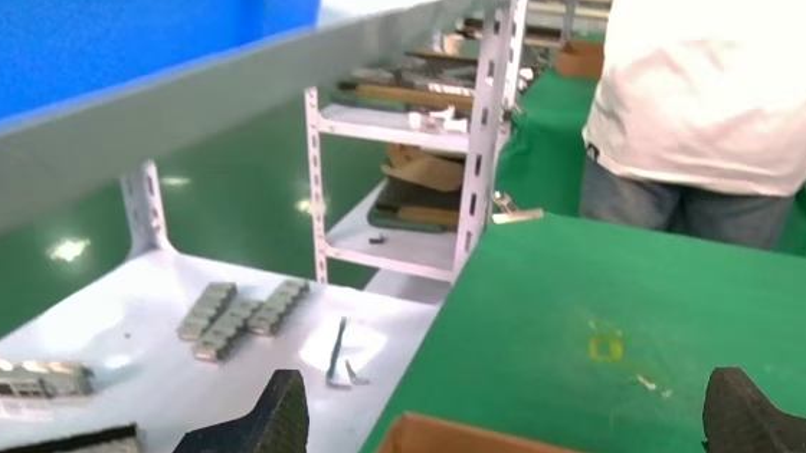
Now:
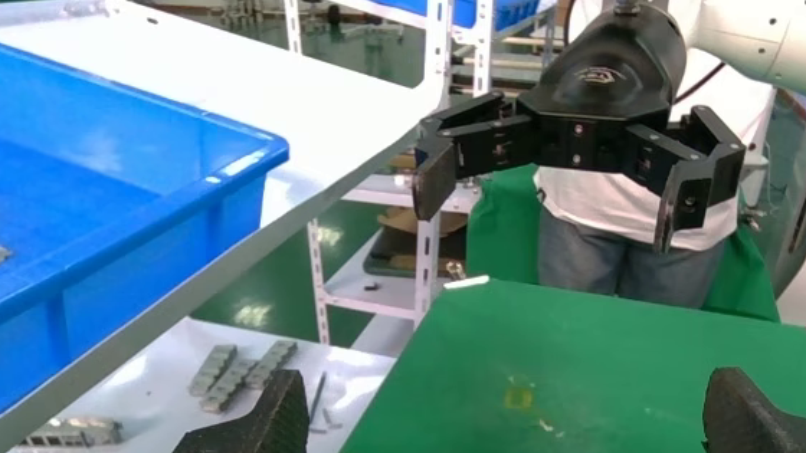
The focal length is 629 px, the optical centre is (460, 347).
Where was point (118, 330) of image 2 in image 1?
[71, 106]
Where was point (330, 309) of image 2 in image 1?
[331, 263]
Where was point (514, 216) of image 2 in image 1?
[551, 157]
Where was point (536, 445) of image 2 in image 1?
[640, 405]
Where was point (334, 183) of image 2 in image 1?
[411, 7]
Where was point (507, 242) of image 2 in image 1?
[542, 185]
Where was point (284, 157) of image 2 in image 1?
out of view
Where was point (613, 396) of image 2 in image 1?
[722, 349]
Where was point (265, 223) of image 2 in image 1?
[325, 24]
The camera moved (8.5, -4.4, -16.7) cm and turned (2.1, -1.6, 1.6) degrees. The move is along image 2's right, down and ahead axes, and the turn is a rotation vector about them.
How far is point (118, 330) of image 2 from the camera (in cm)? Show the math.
Match in image 1: (71, 106)
Lens distortion: small
With the camera's turn undone = (71, 106) rotated by (-2.1, 1.6, -1.6) degrees = (94, 146)
Parallax in y = 146 − 330 = -184 px
Pixels from centre = 146 − 347 = -201 px
Depth = (focal length × move down − pixels from centre × move ahead) ÷ parallax = (629 × (-4.4) − (-201) × (-16.7)) ÷ (-184) = (-2767.6 − 3356.7) ÷ (-184) = -6124.3 ÷ (-184) = 33.3 cm
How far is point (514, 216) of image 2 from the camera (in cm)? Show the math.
Match in image 1: (551, 157)
Lens distortion: small
With the camera's turn undone = (551, 157) rotated by (-2.1, 1.6, -1.6) degrees = (563, 178)
Parallax in x = 563 − 514 = 49 px
Pixels from centre = 563 − 460 = 103 px
Depth = (focal length × move right − pixels from centre × move ahead) ÷ parallax = (629 × 8.5 − 103 × (-16.7)) ÷ 49 = (5346.5 − (-1720.1)) ÷ 49 = 7066.6 ÷ 49 = 144.2 cm
